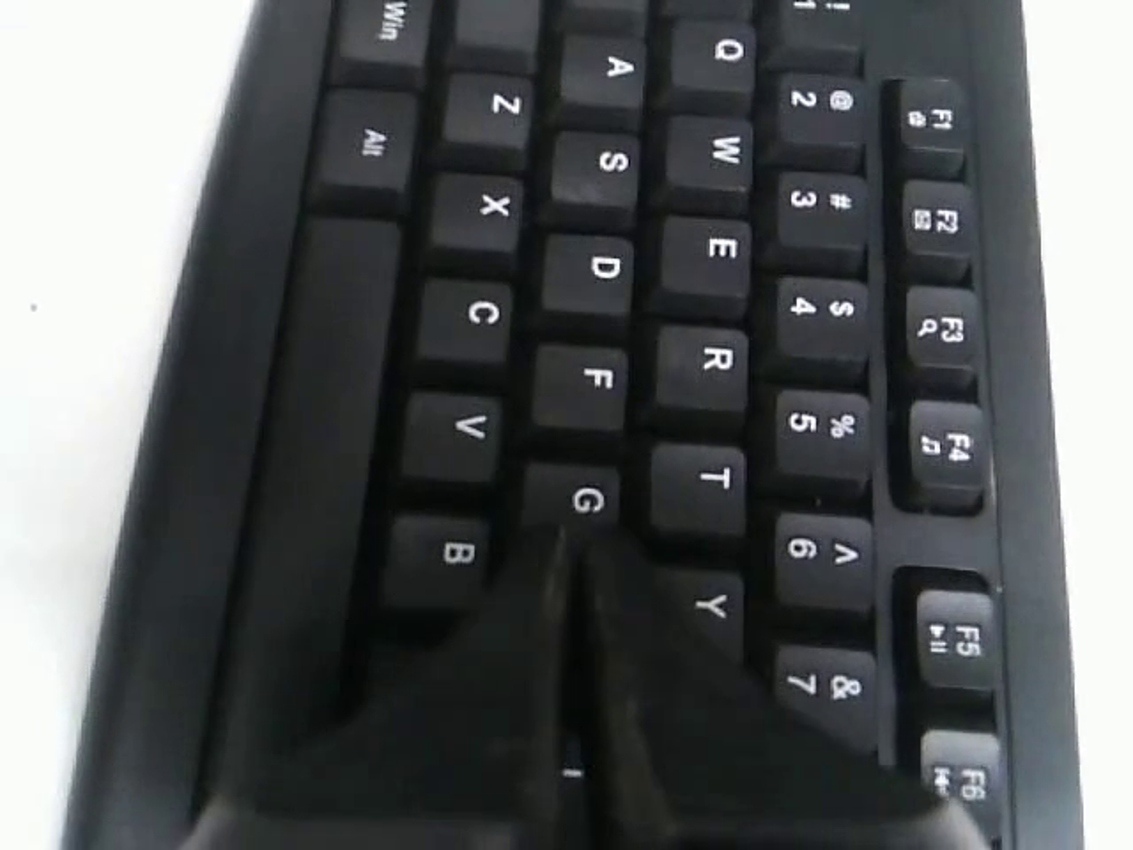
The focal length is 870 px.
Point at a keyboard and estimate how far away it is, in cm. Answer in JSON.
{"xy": [678, 273], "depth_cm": 14.2}
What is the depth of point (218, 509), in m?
0.134
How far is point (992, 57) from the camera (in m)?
0.157
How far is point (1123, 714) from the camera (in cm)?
14.6
